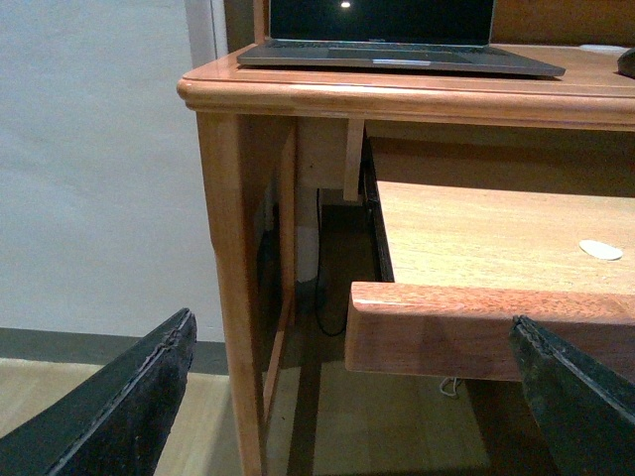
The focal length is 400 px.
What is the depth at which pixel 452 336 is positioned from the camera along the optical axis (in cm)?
18.9

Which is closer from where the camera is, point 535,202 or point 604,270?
point 604,270

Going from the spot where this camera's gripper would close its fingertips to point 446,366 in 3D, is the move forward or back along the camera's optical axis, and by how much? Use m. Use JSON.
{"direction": "forward", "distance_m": 0.096}

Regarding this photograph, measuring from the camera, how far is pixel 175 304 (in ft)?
2.705

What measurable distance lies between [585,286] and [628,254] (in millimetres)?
62

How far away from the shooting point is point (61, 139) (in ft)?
2.120

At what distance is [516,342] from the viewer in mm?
100

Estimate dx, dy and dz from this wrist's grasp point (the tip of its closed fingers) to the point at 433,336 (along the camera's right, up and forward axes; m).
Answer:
(0.047, -0.023, 0.087)

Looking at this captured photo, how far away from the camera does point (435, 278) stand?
23.0 centimetres

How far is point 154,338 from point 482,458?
2.961ft

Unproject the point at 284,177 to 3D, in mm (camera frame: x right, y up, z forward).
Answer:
(-70, 143, 852)

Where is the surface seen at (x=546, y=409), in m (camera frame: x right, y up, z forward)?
(0.051, -0.037, 0.087)

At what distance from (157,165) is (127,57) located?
6.56 inches

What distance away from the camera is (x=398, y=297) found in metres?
0.187

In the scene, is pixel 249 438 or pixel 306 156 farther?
pixel 306 156

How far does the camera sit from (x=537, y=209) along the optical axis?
0.312 metres

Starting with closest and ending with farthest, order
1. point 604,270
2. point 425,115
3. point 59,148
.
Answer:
1. point 604,270
2. point 425,115
3. point 59,148

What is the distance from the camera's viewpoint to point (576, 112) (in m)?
0.302

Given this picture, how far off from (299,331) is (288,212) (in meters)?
0.342

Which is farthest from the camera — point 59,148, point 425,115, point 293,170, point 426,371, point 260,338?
point 293,170

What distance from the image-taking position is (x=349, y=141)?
1.119 feet

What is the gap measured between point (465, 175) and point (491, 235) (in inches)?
4.35

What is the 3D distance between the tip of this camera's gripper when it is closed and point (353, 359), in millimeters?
104

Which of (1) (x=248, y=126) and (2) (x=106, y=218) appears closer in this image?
(1) (x=248, y=126)

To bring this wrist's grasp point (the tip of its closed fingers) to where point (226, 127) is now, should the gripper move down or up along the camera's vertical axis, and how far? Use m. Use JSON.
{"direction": "up", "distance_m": 0.121}

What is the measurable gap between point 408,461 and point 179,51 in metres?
0.842

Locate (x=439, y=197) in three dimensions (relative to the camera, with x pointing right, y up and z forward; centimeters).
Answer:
(10.0, 3.8, 32.5)
